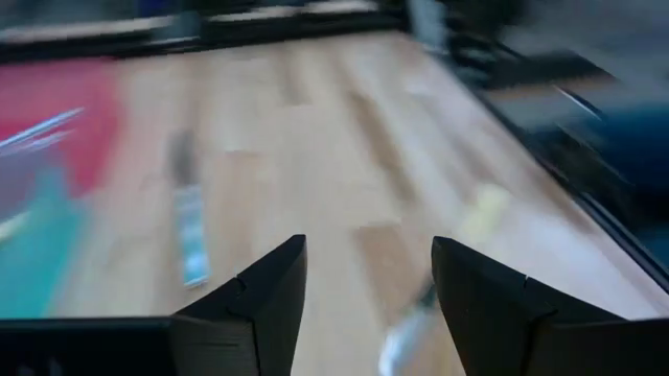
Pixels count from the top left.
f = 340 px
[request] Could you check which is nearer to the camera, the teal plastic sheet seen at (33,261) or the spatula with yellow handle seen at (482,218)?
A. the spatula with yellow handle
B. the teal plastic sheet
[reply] B.
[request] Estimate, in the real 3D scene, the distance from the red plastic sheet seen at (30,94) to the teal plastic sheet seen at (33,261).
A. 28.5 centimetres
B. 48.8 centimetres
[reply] A.
